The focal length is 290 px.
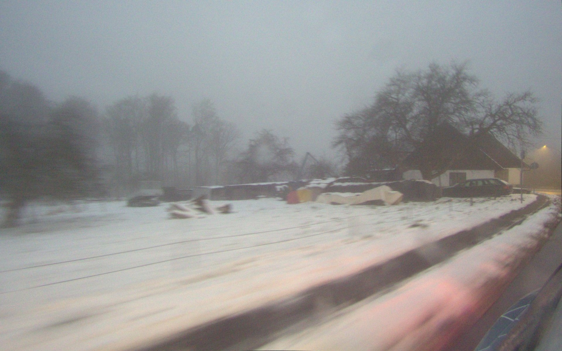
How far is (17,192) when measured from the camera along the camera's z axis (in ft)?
42.8

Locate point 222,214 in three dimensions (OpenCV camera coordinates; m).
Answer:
(-2.56, 1.91, 13.55)

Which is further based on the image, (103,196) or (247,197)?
(247,197)

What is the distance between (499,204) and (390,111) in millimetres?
13327

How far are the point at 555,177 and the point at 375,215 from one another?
6957cm

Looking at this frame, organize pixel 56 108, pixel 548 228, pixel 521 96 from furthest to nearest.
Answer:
1. pixel 521 96
2. pixel 56 108
3. pixel 548 228

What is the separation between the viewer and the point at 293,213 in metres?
12.6

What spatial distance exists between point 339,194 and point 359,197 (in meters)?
1.40

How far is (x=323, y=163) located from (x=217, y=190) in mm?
13079

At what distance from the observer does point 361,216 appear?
9.88m

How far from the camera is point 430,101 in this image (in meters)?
20.8

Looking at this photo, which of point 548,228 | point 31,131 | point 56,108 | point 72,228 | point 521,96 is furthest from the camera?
point 521,96

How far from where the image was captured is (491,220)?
873cm

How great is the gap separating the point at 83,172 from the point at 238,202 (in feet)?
42.1

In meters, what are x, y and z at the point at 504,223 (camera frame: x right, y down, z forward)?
(6.51, 1.42, 8.34)

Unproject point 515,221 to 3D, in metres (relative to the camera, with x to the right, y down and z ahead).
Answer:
(7.10, 1.42, 8.65)

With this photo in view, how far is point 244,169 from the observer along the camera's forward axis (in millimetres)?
44953

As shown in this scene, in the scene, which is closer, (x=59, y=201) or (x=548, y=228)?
(x=548, y=228)

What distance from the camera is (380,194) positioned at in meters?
17.3

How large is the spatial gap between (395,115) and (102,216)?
68.1 feet

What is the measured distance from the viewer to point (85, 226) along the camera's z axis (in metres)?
12.0

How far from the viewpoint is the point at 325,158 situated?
35.7m

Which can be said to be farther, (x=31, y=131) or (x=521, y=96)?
(x=521, y=96)
